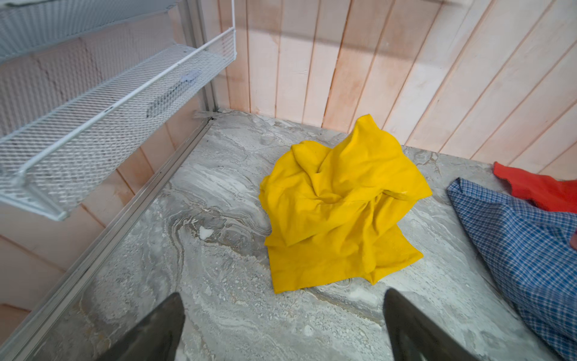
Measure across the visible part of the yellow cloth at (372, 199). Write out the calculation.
True size ≈ 20.9 cm
Opposite edges: (266, 212), (431, 192)
Apparent size = sqrt((431 - 266)^2 + (212 - 192)^2) = 166 px
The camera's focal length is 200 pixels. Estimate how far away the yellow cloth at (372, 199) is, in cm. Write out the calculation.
Distance = focal length * true size / apparent size = 200 * 20.9 / 166 = 25.2 cm
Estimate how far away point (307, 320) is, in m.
0.234
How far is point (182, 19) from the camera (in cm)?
37.4
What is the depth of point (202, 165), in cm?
37.0
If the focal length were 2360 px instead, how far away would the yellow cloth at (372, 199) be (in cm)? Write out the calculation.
Distance = focal length * true size / apparent size = 2360 * 20.9 / 166 = 297.1 cm
